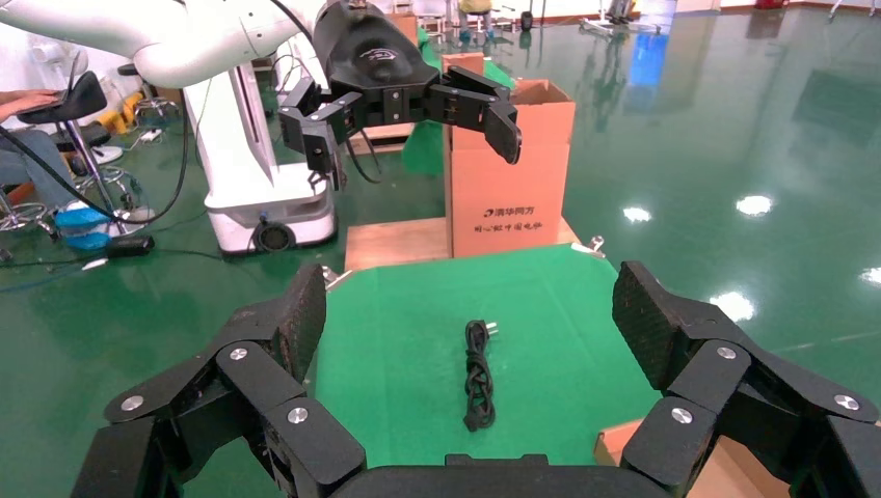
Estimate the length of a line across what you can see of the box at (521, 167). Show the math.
True size ≈ 37.9 cm
Edge pixels: (444, 169), (566, 166)
Size in the image = √((566 - 444)² + (169 - 166)²) = 122 px
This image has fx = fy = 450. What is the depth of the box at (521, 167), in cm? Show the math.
Distance from the camera = focal length · true size / size in the image = 450 · 37.9 / 122 = 139.8 cm
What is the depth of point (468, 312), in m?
0.840
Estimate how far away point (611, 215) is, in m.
2.185
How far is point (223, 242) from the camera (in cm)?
206.0
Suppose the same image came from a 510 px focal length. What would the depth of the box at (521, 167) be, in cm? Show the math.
Distance from the camera = focal length · true size / size in the image = 510 · 37.9 / 122 = 158.4 cm
